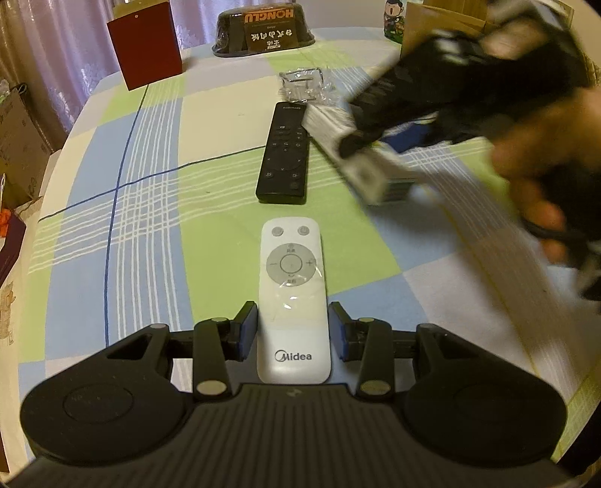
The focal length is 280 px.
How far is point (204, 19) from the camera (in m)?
1.016
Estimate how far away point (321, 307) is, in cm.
15.4
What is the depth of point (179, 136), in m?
0.290
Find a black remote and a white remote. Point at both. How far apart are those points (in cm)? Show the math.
Black remote: pixel (282, 176), depth ≈ 22.8 cm
White remote: pixel (293, 336), depth ≈ 14.3 cm
Difference across the image ≈ 10.4 cm
Depth difference = 22.8 - 14.3 = 8.5 cm
Distance = √(difference across the image² + depth difference²) = √(10.4² + 8.5²) = 13.4 cm
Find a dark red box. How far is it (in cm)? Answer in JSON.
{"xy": [142, 36], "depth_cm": 31.4}
